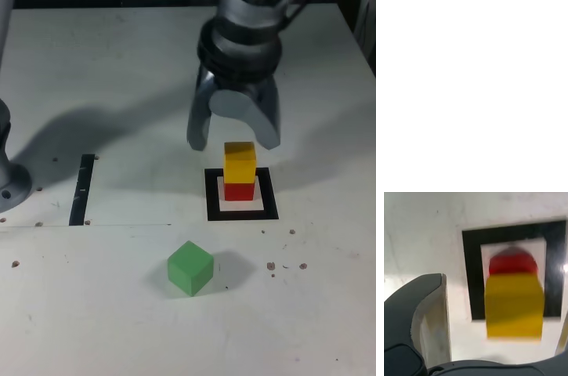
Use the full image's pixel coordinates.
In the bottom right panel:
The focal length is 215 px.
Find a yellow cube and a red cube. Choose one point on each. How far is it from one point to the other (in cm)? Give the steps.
Yellow cube: at (514, 305), depth ≈ 15.2 cm
Red cube: at (512, 262), depth ≈ 18.2 cm
Offset in the image plane ≈ 3.6 cm
Depth offset = 18.2 - 15.2 = 3.0 cm
Total distance = √(offset in the image plane² + depth offset²) = √(3.6² + 3.0²) = 4.7 cm
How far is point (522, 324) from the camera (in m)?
0.157
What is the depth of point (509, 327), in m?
0.160
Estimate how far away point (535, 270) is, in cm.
17.8
